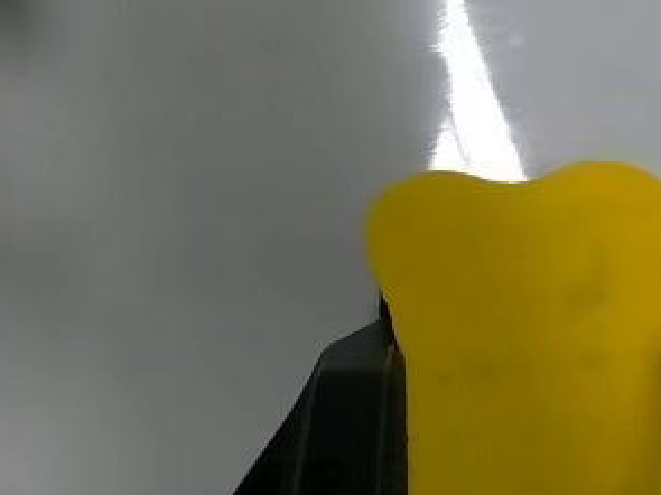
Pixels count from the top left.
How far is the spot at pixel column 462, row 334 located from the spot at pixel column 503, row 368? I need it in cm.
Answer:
about 0.5 cm
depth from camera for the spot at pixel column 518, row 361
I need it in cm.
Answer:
about 8.5 cm
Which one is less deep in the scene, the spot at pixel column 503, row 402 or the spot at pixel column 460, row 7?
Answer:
the spot at pixel column 503, row 402
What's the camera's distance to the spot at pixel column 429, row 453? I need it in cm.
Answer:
about 8.1 cm
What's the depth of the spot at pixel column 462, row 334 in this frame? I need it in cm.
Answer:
about 8.7 cm
